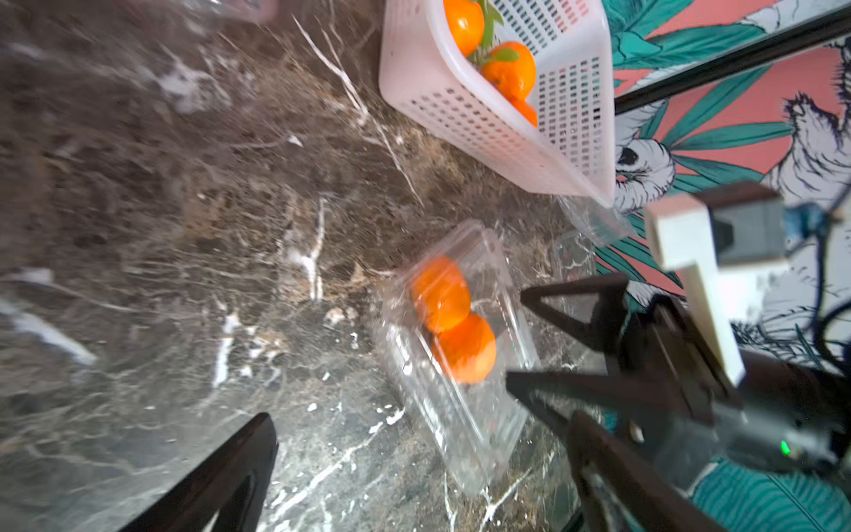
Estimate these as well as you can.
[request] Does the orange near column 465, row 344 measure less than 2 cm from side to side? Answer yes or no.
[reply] No.
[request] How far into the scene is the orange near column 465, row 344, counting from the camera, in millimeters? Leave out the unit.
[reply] 253
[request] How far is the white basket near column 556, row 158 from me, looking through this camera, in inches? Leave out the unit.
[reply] 10.3
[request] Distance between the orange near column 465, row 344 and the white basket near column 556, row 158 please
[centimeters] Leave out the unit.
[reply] 17.1
